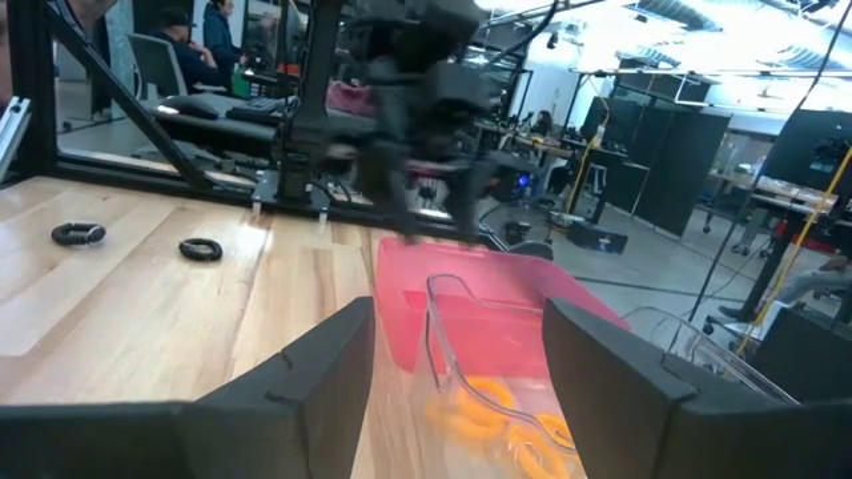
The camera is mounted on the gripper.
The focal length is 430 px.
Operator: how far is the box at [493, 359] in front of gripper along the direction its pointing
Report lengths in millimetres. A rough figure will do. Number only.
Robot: 253
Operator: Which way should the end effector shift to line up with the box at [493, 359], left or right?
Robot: right
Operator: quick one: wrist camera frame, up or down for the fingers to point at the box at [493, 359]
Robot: down
